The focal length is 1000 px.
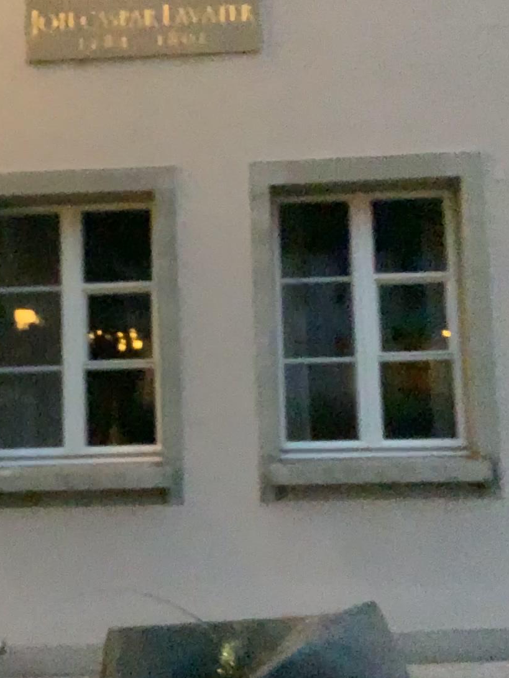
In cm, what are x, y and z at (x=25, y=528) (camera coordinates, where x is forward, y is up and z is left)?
(462, -88, 107)

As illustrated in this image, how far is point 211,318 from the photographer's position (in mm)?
4699

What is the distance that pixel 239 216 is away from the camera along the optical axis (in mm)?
4765

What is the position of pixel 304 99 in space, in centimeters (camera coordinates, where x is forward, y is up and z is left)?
(482, 116, -24)

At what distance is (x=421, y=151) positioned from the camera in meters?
4.76

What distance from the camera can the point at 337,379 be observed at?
16.0 feet

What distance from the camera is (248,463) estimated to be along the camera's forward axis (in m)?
4.64

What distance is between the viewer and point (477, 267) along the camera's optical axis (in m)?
4.73

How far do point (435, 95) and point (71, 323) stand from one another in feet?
6.83

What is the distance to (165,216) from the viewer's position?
4.78 meters

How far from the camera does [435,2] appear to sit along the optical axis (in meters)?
4.93

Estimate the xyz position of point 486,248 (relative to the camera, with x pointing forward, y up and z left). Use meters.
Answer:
(4.74, 0.42, -1.08)

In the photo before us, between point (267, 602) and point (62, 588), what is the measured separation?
3.09 feet

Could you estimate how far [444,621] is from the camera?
4552 millimetres

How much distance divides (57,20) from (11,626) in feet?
9.57

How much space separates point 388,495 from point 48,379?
1.72 metres
